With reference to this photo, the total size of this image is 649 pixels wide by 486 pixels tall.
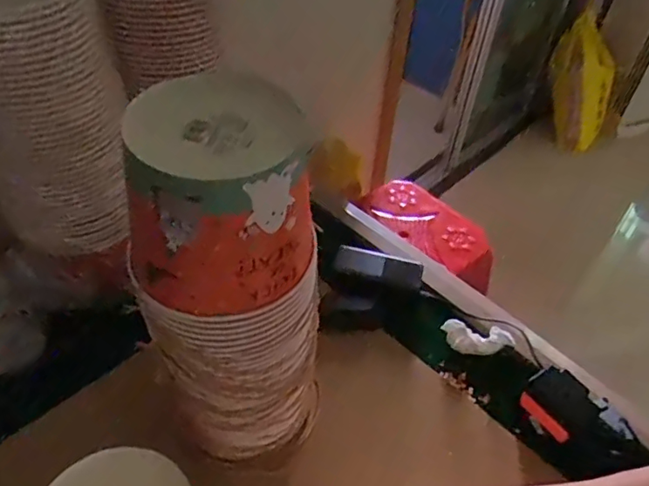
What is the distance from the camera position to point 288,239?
417 millimetres

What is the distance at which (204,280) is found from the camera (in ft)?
1.352

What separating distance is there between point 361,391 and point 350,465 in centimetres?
9.6

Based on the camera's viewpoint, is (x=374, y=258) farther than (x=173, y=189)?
Yes

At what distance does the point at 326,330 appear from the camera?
2.442 ft

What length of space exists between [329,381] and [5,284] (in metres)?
0.421

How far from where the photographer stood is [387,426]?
0.722 m

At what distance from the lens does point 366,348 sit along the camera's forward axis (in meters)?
0.736

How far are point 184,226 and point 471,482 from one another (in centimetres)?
51.9

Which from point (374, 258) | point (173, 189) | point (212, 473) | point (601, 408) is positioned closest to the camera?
point (173, 189)

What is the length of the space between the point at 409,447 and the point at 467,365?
5.17 inches

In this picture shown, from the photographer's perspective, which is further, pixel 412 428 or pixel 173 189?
pixel 412 428

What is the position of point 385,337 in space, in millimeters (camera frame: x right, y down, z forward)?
(81, 127, 732)

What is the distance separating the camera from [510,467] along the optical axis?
66.6 centimetres

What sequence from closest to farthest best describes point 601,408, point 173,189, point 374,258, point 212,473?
1. point 173,189
2. point 601,408
3. point 212,473
4. point 374,258

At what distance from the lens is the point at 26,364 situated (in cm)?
66.4

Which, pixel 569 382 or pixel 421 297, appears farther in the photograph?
pixel 421 297

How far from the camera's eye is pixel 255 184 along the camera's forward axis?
14.21 inches

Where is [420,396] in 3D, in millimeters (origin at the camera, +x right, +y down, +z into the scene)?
(127, 202, 717)

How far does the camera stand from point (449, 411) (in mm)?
701

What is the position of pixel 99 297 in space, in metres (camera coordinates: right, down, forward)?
(-0.285, 0.069, 0.692)

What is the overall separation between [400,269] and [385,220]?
0.372m

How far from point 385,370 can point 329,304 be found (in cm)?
11.5
